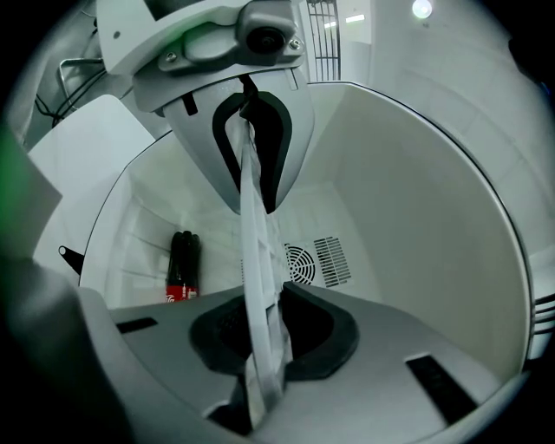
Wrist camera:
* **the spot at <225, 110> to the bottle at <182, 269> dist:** 10.6 in.
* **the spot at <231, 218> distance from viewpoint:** 11.8 in.
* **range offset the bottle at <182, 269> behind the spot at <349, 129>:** 2.1 in.
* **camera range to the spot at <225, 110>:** 2.4 in.
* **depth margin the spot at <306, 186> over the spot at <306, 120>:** 8.4 in.
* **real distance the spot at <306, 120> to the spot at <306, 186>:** 8.6 in.
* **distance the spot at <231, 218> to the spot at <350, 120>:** 11.7 in.
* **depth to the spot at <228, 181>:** 3.4 in.
